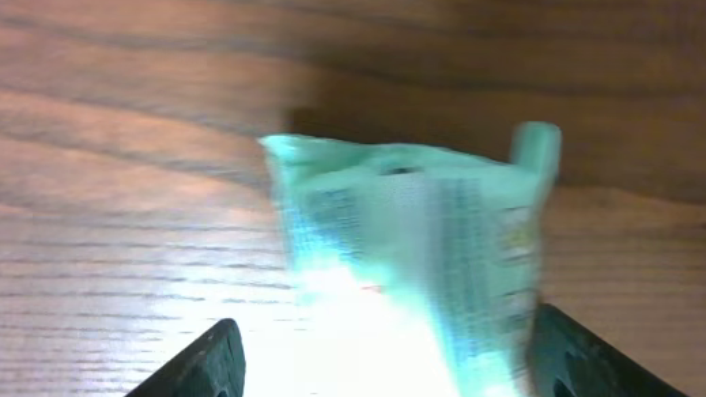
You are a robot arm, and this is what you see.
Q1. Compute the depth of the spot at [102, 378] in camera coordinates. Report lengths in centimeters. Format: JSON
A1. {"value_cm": 15.0}

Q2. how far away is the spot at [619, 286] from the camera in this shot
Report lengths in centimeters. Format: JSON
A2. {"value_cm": 14.6}

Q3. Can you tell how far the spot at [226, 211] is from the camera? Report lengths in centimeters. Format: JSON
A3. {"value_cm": 14.2}

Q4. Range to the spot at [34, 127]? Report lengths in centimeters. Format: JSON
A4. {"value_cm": 13.8}

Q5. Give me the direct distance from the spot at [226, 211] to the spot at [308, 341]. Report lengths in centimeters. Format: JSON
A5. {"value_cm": 5.1}

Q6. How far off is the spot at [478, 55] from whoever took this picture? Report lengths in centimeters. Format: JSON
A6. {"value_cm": 13.5}

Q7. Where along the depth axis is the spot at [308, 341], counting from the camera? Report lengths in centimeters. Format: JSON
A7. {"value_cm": 14.8}

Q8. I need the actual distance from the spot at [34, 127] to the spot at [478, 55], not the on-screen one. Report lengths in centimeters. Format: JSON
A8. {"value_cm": 13.8}

